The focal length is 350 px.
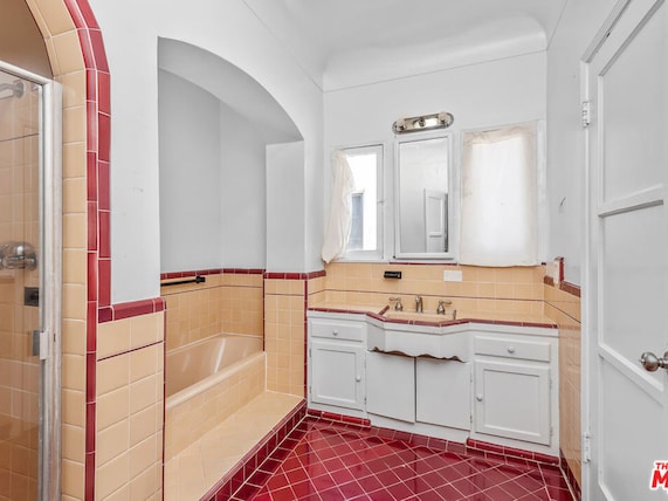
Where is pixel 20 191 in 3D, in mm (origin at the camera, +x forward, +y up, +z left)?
(1205, 207, 1099)

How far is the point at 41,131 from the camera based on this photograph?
1.19m

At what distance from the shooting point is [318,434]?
2435 millimetres

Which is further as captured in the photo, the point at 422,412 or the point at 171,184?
the point at 171,184

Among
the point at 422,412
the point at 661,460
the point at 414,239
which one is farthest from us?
the point at 414,239

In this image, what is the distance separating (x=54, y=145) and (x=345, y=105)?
2.29m

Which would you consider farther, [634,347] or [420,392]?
[420,392]

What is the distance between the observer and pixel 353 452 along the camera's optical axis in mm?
2215

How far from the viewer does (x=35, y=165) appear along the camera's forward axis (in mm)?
1198

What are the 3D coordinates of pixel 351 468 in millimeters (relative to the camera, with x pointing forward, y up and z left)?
(2047, -1295, -105)

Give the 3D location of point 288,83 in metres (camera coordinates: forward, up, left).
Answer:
(2.48, 1.20, 0.33)

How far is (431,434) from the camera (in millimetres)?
2372

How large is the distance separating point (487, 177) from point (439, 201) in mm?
389

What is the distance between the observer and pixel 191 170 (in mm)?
3090

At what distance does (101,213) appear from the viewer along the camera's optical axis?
47.6 inches

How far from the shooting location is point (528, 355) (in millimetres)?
2158

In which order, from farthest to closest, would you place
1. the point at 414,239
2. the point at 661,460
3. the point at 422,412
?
the point at 414,239
the point at 422,412
the point at 661,460

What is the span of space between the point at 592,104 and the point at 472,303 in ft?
4.99

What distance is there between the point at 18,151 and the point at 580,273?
7.80 feet

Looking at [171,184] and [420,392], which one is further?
[171,184]

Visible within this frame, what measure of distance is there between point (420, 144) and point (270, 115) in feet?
3.96

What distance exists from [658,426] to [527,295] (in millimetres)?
1536

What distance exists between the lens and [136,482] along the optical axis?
1.32 metres
